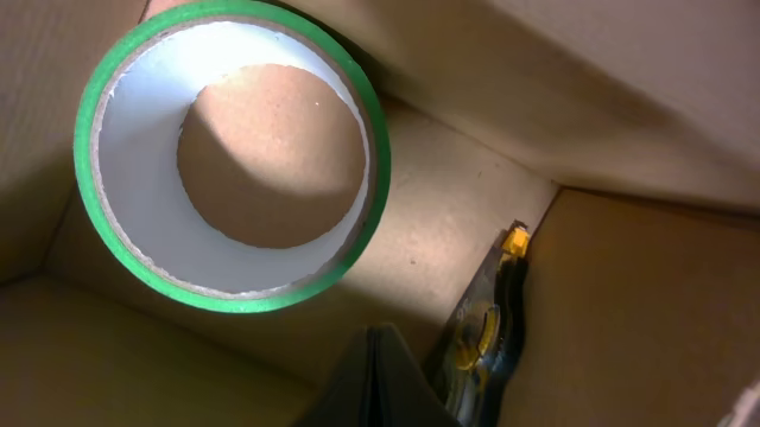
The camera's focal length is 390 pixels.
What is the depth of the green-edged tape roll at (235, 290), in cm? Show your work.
Real span ≈ 8.8 cm
Edge pixels: (75, 156), (390, 156)
Span in the image = 390 − 75 = 315 px
Depth = focal length × real span ÷ span in the image = 390 × 8.8 ÷ 315 = 10.9 cm
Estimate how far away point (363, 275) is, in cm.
16.6
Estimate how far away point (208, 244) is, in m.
0.146
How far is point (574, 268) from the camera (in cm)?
14.0
